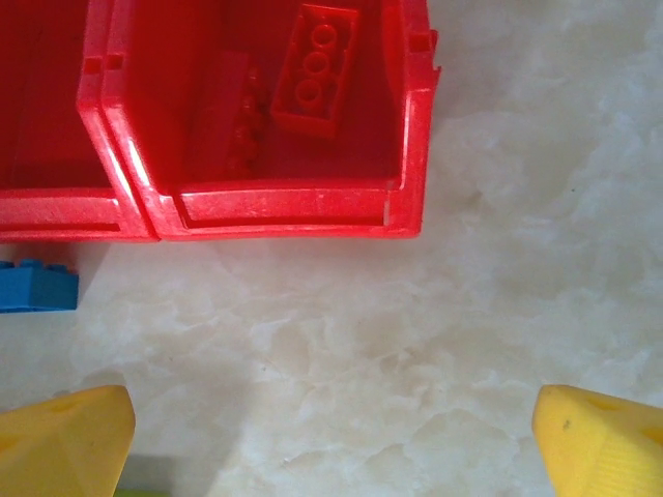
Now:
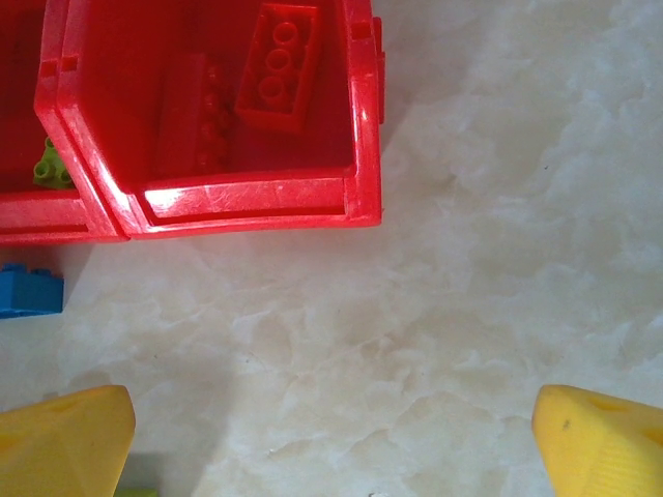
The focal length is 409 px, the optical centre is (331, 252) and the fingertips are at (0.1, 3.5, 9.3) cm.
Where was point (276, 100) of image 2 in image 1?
[312, 105]
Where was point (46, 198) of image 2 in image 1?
[78, 195]
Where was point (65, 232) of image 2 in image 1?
[94, 230]
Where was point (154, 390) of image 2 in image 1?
[169, 393]
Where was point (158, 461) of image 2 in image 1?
[170, 464]
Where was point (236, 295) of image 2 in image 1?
[256, 301]
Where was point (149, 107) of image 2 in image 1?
[188, 105]
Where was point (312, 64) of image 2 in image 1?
[349, 69]
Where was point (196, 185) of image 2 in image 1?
[235, 190]
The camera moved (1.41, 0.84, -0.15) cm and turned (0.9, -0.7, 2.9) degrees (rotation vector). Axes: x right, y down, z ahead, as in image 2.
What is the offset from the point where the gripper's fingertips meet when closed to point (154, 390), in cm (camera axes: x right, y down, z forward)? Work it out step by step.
Same point in image 1: (169, 393)
Lens distortion: small
With the camera's turn undone = (169, 393) rotated by (-0.9, 0.7, -2.9) degrees = (181, 407)
Shift in x = 181 - 154 = 27 px
Pixels from centre = 181 - 331 = -150 px
Depth = (focal length * move right - pixels from centre * move ahead) / shift = (409 * 1.41 - (-150) * (-0.15)) / 27 = (576.69 - 22.5) / 27 = 554.19 / 27 = 20.5 cm
Right of the camera: about -9.0 cm
Down from the camera: about 7.0 cm
From the fingertips = (right, down, depth) - fingertips = (-9.0, 7.0, 20.5) - (0.1, 3.5, 9.3) = (-9.1, 3.5, 11.2) cm
Is that point where the fingertips would close? no
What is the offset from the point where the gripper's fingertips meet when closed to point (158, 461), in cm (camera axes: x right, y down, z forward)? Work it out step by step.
Same point in image 1: (170, 464)
Lens distortion: small
With the camera's turn undone = (170, 464) rotated by (-0.9, 0.7, -2.9) degrees = (186, 479)
Shift in x = 186 - 158 = 28 px
Pixels from centre = 186 - 331 = -145 px
Depth = (focal length * move right - pixels from centre * move ahead) / shift = (409 * 1.41 - (-145) * (-0.15)) / 28 = (576.69 - 21.75) / 28 = 554.94 / 28 = 19.8 cm
Right of the camera = (x - centre x) * depth / focal length = (158 - 331) * 19.8 / 409 = -8.4 cm
Down from the camera = (y - centre y) * depth / focal length = (461 - 252) * 19.8 / 409 = 10.1 cm
From the fingertips = (right, down, depth) - fingertips = (-8.4, 10.1, 19.8) - (0.1, 3.5, 9.3) = (-8.5, 6.6, 10.5) cm
Is that point where the fingertips would close? no
